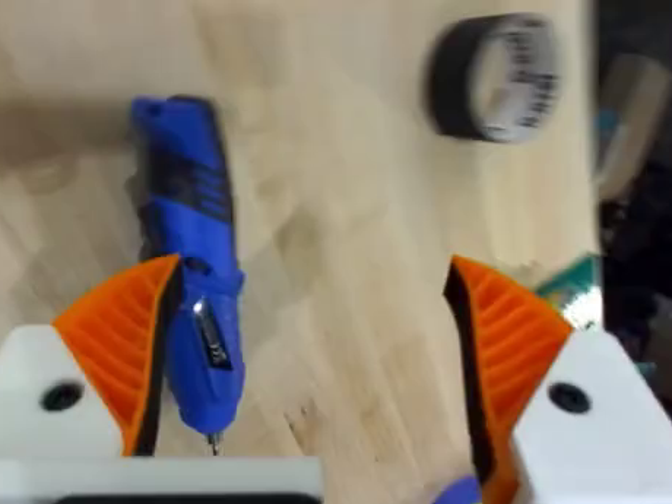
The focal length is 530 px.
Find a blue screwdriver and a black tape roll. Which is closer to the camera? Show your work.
Blue screwdriver: pixel (186, 214), depth ≈ 28.7 cm
Black tape roll: pixel (517, 31), depth ≈ 36.2 cm
Comparison: 28.7 < 36.2
Closer to the camera: blue screwdriver
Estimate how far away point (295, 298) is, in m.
0.38
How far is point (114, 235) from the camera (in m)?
0.31
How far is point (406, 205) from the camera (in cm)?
41.0
